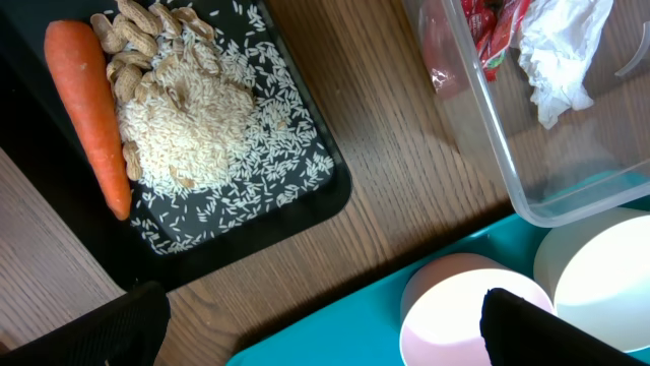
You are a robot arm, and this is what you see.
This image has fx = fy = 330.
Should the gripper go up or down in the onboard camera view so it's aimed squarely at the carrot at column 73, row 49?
up
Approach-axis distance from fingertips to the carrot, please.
roughly 0.141 m
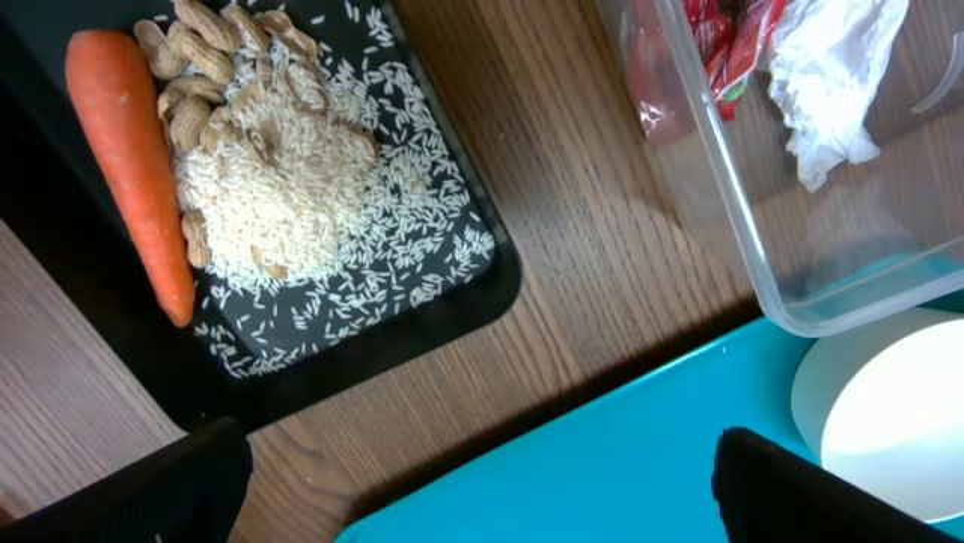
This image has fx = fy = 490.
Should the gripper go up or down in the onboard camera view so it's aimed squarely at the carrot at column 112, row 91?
up
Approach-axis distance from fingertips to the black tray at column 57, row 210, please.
roughly 0.143 m
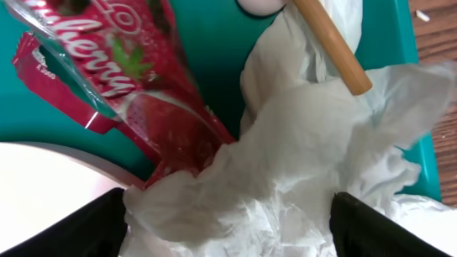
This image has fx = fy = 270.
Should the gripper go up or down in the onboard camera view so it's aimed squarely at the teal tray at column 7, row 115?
up
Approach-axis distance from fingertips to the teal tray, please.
roughly 0.044 m
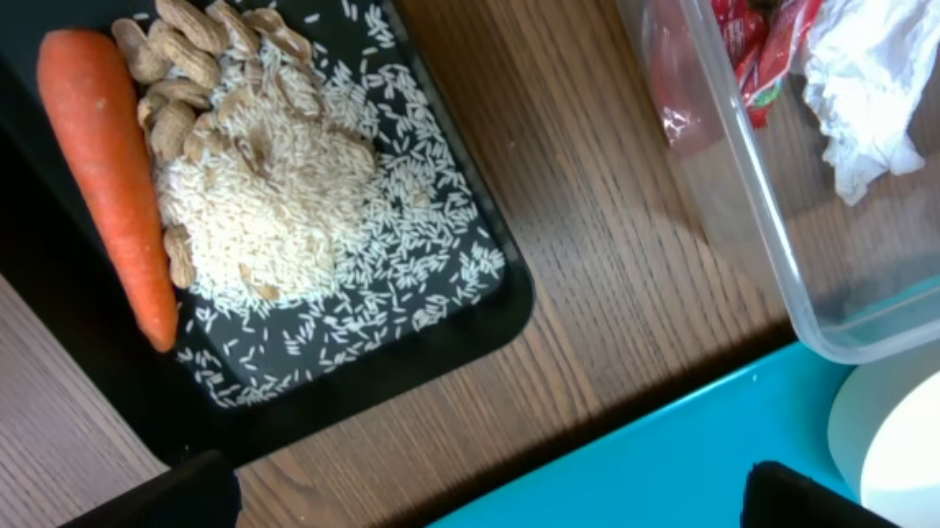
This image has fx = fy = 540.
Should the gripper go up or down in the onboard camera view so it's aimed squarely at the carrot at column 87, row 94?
up
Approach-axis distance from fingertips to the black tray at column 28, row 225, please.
roughly 0.143 m
